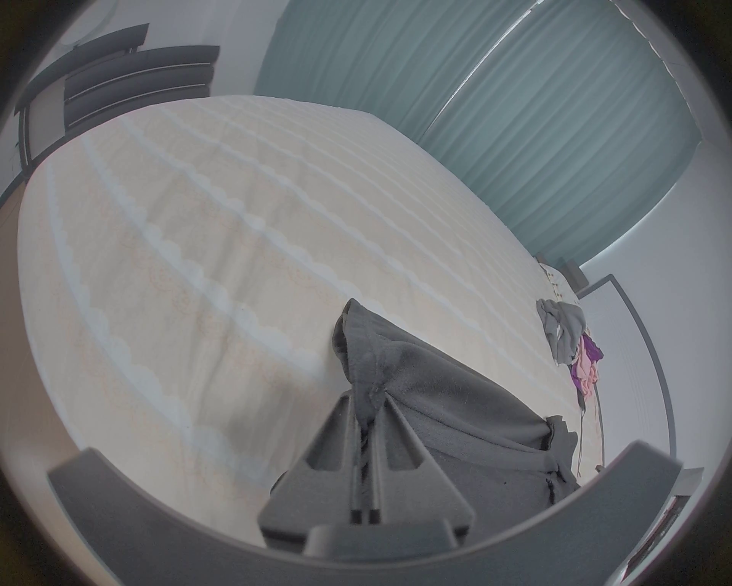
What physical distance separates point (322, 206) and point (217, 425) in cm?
23.1

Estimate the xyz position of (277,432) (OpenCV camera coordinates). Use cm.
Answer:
(-5.3, 8.5, 9.9)

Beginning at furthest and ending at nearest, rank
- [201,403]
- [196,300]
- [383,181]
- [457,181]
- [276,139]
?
[457,181] → [383,181] → [276,139] → [196,300] → [201,403]

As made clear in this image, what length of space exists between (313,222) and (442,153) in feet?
4.860

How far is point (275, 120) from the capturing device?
30.4 cm

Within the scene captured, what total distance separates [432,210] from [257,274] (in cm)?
38.5

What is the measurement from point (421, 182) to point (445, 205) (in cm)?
8.8

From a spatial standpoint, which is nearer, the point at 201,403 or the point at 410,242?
the point at 201,403

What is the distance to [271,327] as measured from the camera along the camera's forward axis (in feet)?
0.429

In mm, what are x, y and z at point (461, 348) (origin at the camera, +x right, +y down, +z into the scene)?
(116, 67, 220)

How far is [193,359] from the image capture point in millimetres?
94

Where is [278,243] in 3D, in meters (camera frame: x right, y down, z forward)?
(-0.079, -0.045, 0.168)

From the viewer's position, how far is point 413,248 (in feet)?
0.903

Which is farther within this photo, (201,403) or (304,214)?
(304,214)

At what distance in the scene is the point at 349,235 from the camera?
220 mm

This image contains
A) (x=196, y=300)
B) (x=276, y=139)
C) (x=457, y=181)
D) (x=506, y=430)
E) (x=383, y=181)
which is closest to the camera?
(x=196, y=300)

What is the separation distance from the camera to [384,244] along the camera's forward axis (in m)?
0.245

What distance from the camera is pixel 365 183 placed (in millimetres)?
313

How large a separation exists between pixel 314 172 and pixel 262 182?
0.293 feet

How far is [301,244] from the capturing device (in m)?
0.181

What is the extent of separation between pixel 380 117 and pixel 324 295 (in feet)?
5.286

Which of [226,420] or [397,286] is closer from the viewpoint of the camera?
[226,420]

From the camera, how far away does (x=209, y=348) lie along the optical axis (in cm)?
10.3
